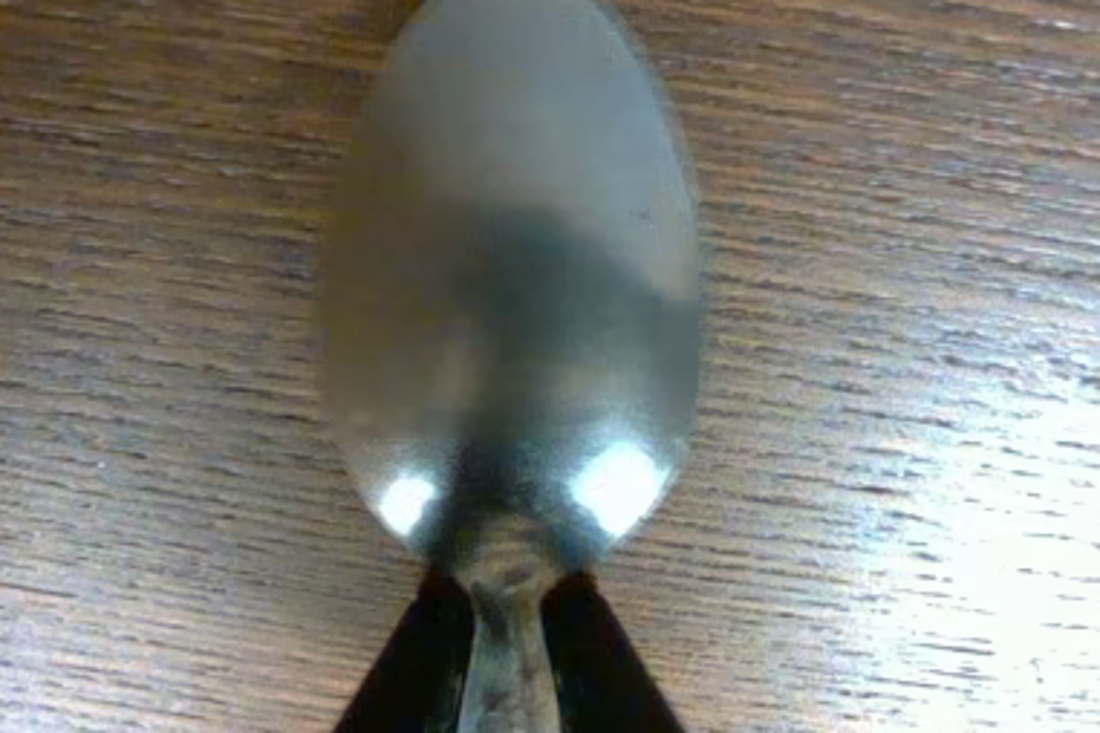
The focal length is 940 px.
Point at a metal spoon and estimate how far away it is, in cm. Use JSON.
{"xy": [509, 301], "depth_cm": 7.2}
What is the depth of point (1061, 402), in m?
0.083
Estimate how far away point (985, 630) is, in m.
0.096
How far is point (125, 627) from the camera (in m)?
0.096
